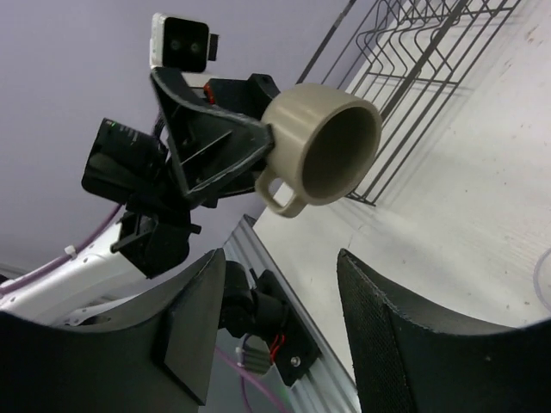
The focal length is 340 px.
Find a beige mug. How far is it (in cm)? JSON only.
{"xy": [301, 120], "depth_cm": 17.9}
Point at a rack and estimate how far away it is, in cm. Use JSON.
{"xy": [397, 51], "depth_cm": 60.3}
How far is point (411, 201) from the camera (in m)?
0.441
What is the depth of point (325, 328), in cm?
46.3
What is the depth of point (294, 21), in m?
0.621
